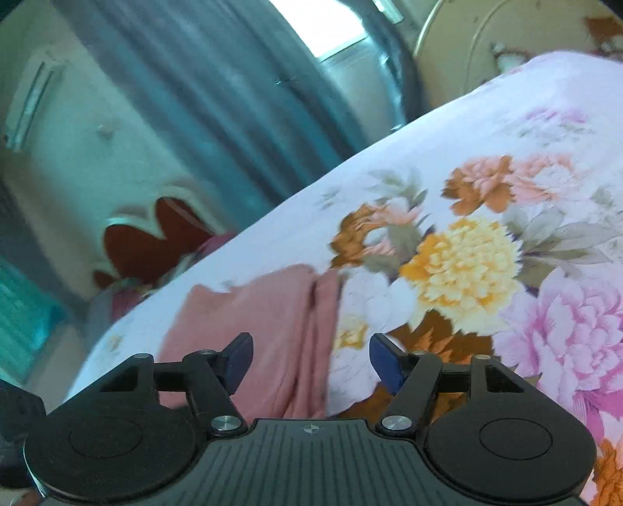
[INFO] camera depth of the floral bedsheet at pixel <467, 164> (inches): 12.3
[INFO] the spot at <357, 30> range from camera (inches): 37.0
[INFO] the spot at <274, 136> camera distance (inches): 49.1
